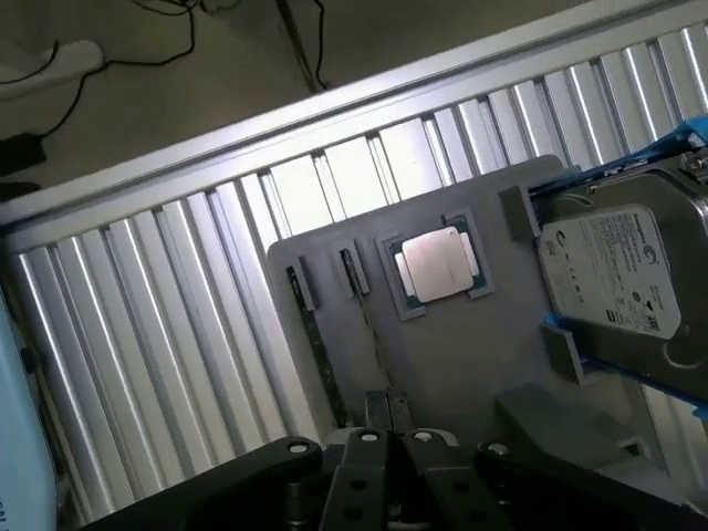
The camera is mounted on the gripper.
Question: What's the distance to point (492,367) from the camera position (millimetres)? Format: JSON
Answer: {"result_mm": 294}

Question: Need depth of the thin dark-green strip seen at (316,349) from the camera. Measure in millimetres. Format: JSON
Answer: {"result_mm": 294}

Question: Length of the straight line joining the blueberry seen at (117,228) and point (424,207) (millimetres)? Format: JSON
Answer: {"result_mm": null}

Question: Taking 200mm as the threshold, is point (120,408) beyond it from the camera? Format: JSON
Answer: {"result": true}

